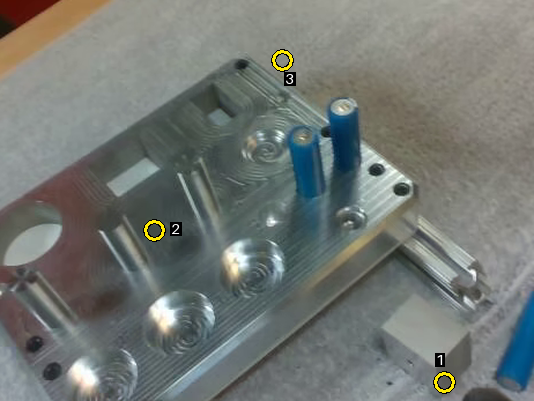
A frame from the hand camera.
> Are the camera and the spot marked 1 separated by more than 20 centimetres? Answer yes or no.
yes
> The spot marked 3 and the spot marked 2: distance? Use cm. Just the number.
22.6
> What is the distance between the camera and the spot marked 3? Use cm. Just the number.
59.7
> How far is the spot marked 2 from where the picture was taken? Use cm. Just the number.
43.8
